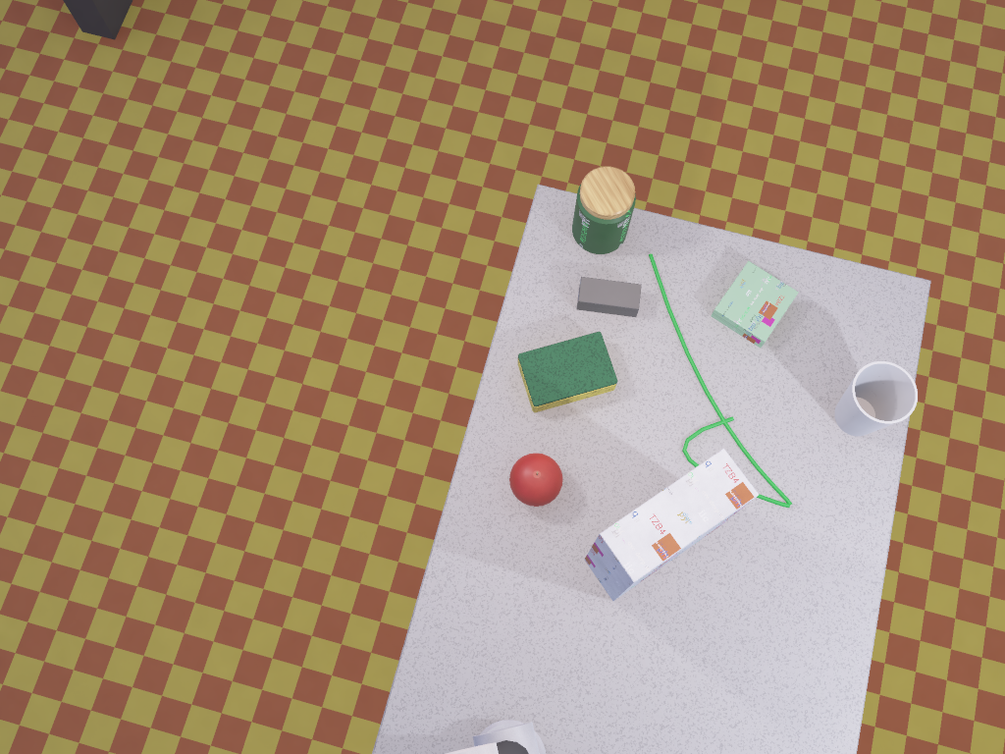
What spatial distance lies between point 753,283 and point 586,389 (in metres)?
0.270

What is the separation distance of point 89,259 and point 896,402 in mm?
1609

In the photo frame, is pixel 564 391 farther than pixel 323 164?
No

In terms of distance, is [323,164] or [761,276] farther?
[323,164]

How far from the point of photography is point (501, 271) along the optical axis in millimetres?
2132

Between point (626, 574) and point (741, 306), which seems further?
point (741, 306)

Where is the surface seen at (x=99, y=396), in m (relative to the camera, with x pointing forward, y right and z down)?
(2.047, -0.795, 0.038)

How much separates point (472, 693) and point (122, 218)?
139.1cm

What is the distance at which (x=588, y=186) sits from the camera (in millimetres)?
1310

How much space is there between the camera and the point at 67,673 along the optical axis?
1.887m

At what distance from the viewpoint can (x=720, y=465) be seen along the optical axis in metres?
1.115

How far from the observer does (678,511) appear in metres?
1.099

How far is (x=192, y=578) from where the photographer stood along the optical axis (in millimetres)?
1940

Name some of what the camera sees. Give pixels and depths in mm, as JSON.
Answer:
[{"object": "cup", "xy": [877, 398], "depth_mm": 1323}, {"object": "sponge", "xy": [566, 371], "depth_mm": 1323}]

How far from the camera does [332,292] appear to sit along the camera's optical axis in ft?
6.943

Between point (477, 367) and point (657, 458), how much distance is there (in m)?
0.794

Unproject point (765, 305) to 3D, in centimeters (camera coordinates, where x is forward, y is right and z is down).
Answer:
(136.1, 34.5, -9.3)

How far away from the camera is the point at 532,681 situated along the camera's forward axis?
48.87 inches
